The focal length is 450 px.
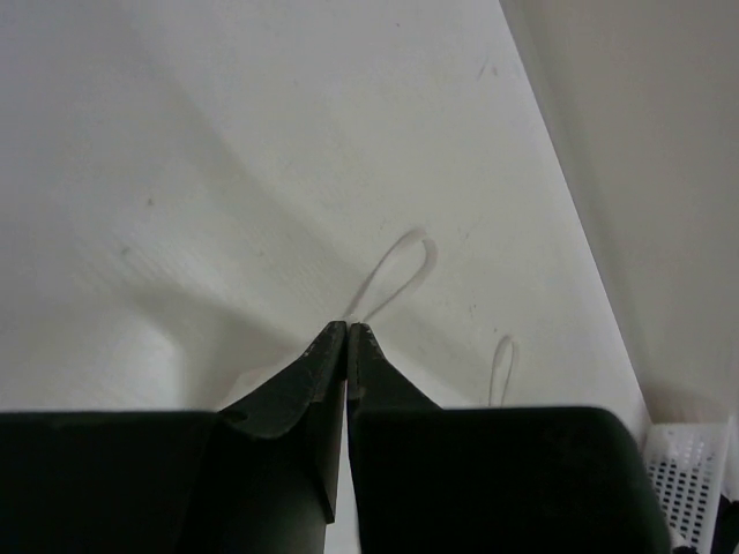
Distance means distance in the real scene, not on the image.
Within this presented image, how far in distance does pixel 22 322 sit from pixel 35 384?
2.5 centimetres

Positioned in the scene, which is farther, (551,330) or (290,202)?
(551,330)

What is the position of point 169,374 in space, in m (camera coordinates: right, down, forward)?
(-0.088, 0.042, 0.206)

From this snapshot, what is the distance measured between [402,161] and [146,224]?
0.570 feet

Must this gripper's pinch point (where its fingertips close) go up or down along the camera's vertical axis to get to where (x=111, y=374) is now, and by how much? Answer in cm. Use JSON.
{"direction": "down", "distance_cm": 2.2}

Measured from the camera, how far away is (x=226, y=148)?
0.221 m

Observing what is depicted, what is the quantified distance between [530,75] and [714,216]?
233 mm

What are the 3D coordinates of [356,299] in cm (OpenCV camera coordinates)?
(-0.3, 1.0, 28.2)

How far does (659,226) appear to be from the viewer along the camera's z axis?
19.21 inches

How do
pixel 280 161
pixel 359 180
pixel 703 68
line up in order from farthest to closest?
pixel 703 68 → pixel 359 180 → pixel 280 161

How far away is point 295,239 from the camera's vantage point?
0.820 ft

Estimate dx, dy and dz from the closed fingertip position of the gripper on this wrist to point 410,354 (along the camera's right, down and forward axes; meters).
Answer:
(0.040, 0.034, 0.170)

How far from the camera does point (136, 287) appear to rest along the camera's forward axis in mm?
196

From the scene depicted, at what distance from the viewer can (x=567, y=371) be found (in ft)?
1.640

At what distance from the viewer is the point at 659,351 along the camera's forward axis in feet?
2.112

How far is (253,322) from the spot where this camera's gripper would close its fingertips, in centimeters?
10.0

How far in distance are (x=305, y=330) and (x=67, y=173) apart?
13.6 centimetres

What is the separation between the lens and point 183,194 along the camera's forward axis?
8.17 inches

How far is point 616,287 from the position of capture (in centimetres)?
58.3

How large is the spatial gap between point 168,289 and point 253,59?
12.4cm

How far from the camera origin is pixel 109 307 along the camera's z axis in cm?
18.8

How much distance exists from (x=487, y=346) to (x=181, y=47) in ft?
1.018

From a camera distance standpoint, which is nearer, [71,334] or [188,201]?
[71,334]

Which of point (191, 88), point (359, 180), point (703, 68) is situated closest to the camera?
point (191, 88)

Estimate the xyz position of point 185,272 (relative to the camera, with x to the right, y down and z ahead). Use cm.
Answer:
(-8.2, -0.5, 21.0)

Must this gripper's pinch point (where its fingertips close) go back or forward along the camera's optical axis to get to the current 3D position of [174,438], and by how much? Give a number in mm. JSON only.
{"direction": "back", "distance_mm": 117}

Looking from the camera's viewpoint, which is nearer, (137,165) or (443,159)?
(137,165)
